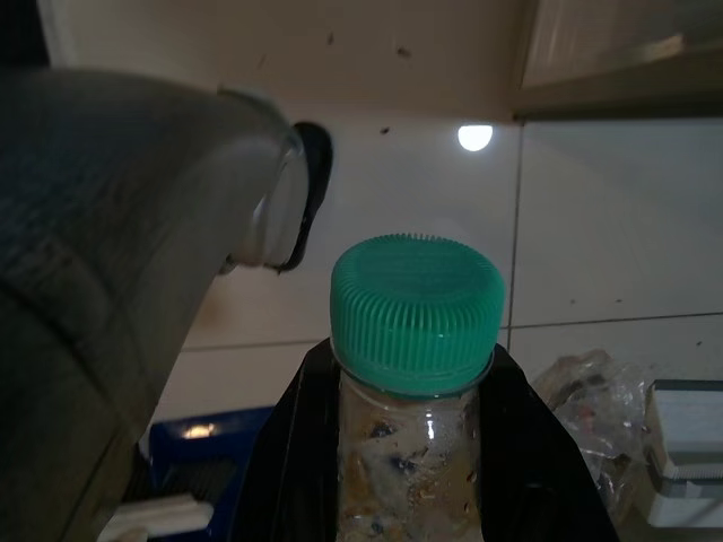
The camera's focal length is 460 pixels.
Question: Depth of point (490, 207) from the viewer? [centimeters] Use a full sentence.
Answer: Point (490, 207) has a depth from the camera of 67.1 centimeters.

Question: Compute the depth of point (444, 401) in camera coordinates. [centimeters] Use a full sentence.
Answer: The picture puts point (444, 401) at a depth of 7.2 centimeters.

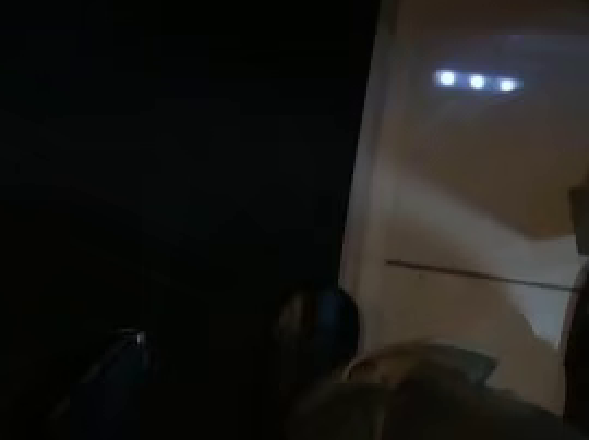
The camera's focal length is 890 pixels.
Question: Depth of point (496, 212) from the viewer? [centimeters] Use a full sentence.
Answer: Point (496, 212) has a depth from the camera of 70.6 centimeters.

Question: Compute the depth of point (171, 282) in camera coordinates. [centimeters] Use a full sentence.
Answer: The picture puts point (171, 282) at a depth of 66.7 centimeters.

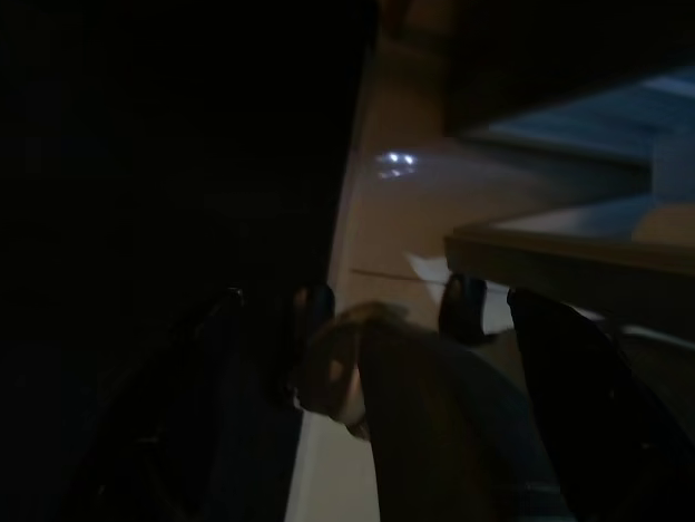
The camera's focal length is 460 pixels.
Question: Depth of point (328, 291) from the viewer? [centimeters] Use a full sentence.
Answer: Point (328, 291) has a depth from the camera of 62.2 centimeters.

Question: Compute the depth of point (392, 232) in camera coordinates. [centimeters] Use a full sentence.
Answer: The picture puts point (392, 232) at a depth of 69.3 centimeters.

